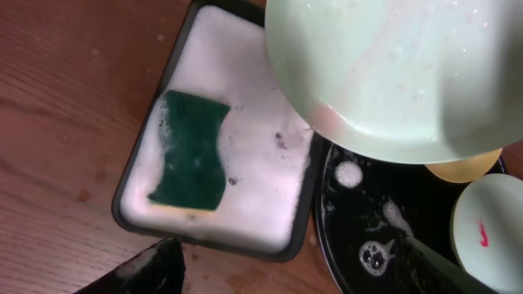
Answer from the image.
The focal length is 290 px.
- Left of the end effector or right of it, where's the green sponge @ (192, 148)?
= left
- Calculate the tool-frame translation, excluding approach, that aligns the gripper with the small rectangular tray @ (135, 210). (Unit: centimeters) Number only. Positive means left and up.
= (14.7, -10.3)
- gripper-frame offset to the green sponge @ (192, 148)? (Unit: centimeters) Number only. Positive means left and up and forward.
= (9.9, -5.8, 19.5)
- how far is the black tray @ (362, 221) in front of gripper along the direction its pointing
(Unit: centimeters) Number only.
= 23.1
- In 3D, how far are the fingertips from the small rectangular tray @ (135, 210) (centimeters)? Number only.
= 23.4
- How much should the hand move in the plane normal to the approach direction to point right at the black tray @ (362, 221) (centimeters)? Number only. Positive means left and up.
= (-9.4, -18.2)
